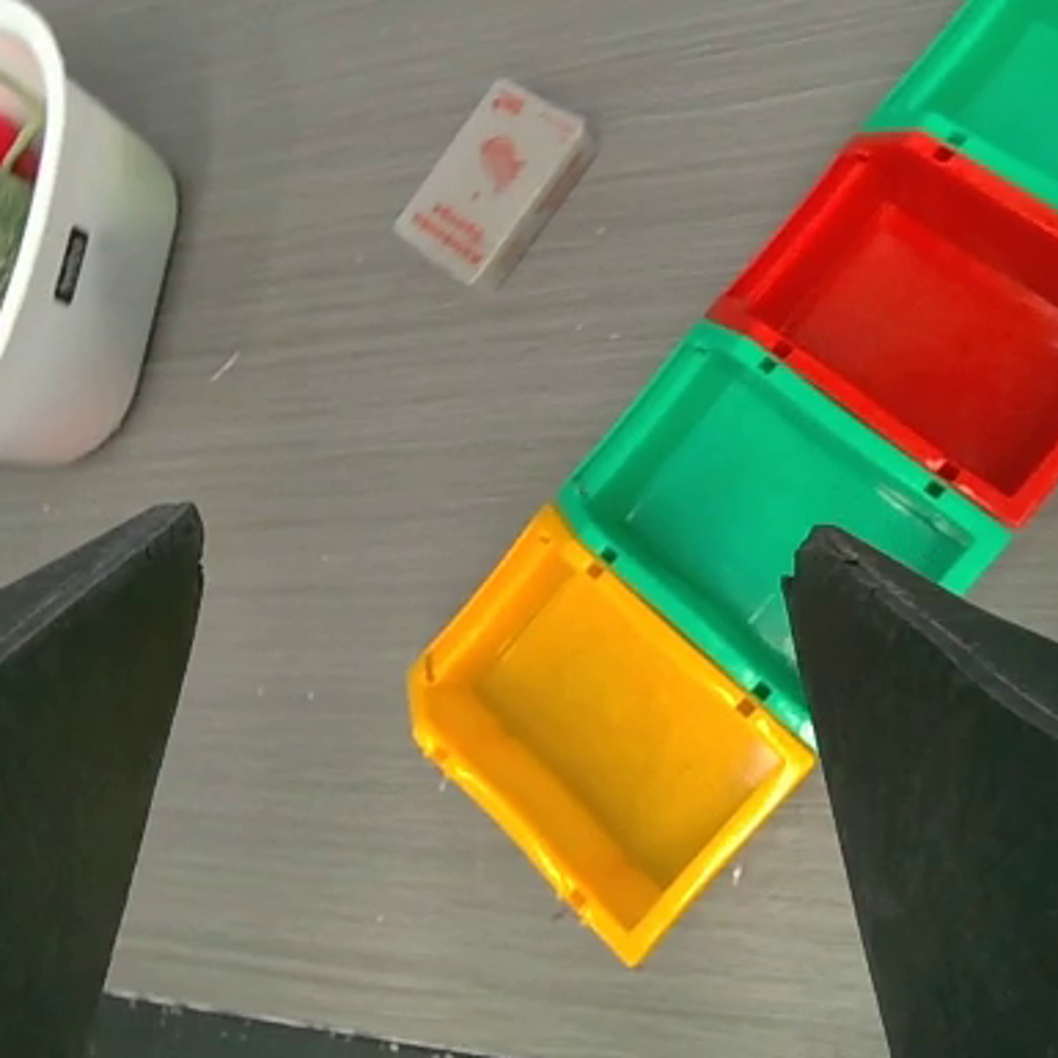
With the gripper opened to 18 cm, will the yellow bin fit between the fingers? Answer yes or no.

yes

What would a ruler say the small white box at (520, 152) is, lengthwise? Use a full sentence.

The longest visible dimension of the small white box at (520, 152) is 11.1 cm.

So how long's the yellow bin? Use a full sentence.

The actual length of the yellow bin is close to 17.3 cm.

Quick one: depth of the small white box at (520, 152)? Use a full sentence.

The photo places the small white box at (520, 152) at a depth of 61.4 cm.

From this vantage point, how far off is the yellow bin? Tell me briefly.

The yellow bin sits 55.8 cm from the camera.

